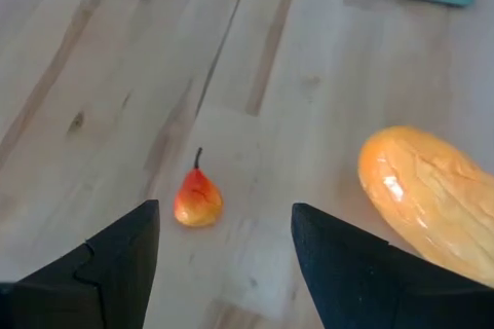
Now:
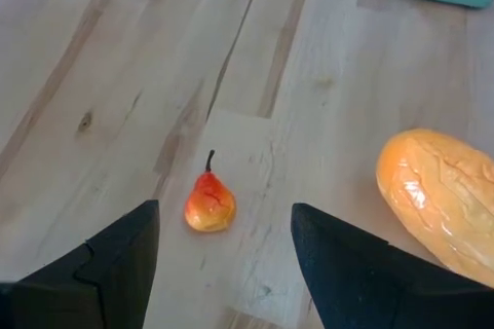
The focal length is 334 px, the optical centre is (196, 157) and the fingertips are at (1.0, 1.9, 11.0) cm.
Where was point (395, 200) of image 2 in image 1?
[375, 195]
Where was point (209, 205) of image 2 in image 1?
[196, 201]
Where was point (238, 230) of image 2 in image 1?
[225, 225]
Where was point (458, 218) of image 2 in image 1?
[432, 211]
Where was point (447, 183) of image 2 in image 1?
[422, 178]
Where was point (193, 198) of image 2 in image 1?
[181, 195]
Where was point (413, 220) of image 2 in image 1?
[391, 213]
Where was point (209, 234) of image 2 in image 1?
[196, 229]
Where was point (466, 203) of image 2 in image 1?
[440, 196]
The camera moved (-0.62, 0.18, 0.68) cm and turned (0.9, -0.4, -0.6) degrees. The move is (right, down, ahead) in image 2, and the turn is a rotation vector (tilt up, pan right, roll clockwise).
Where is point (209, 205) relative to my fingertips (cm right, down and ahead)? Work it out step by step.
Same point in image 1: (196, 201)
Lens distortion: small
Without the rotation = (196, 201) rotated by (-0.9, 0.4, 0.6) degrees = (198, 206)
Shift in x = 198 - 209 = -11 px
Pixels from centre = 198 - 196 = 2 px
Depth = (focal length * move right - pixels from centre * move ahead) / shift = (334 * (-0.62) - 2 * 0.68) / (-11) = (-207.08 - 1.36) / (-11) = -208.44 / (-11) = 18.9 cm
Right of the camera = (x - centre x) * depth / focal length = (209 - 196) * 18.9 / 334 = 0.7 cm
Down from the camera = (y - centre y) * depth / focal length = (205 - 157) * 18.9 / 334 = 2.7 cm
Offset = (right, down, depth) - fingertips = (0.7, 2.7, 18.9) - (1.0, 1.9, 11.0) = (-0.3, 0.8, 7.9) cm
Would closing now pinch that exact spot? no
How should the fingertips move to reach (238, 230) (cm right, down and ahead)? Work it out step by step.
Same point in image 1: (225, 225)
Lens distortion: small, but the shift is too small to rely on once the turn is undone
Depth: about 20.5 cm
Right of the camera = (x - centre x) * depth / focal length = (238 - 196) * 20.5 / 334 = 2.6 cm
Down from the camera = (y - centre y) * depth / focal length = (230 - 157) * 20.5 / 334 = 4.5 cm
Offset = (right, down, depth) - fingertips = (2.6, 4.5, 20.5) - (1.0, 1.9, 11.0) = (1.6, 2.6, 9.5) cm
Would closing now pinch that exact spot? no
